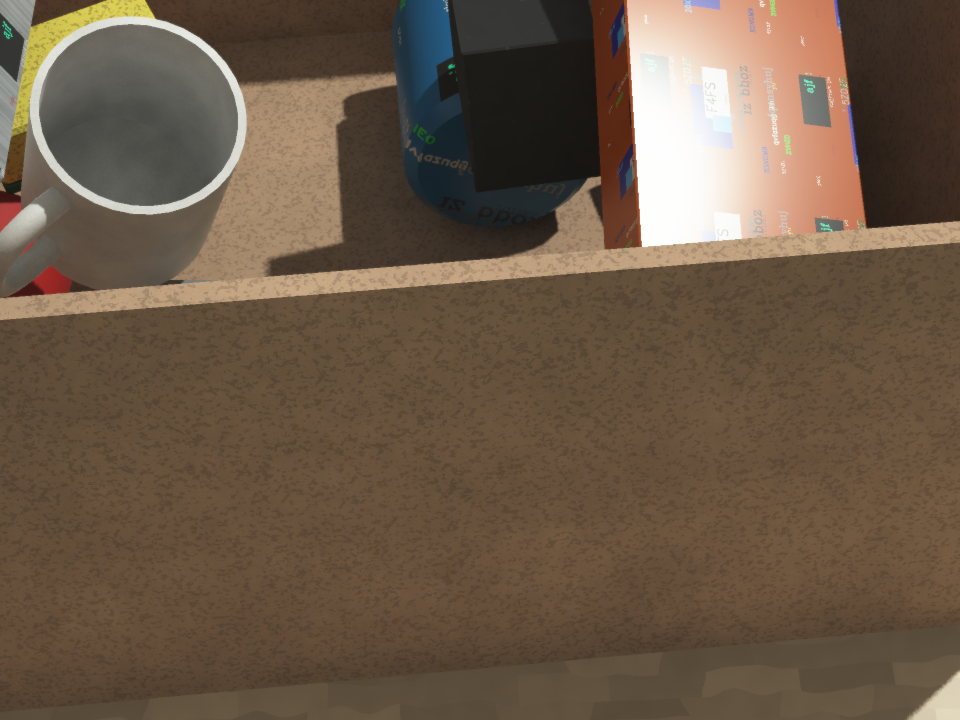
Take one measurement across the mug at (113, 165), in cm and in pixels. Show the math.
Physical size ≈ 7.0 cm
Endpoints: (25, 146), (225, 191)
Size in the image = √((225 − 25)² + (191 − 146)²) = 205 px
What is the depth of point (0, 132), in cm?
65.0
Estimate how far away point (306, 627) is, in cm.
63.5
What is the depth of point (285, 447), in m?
0.55
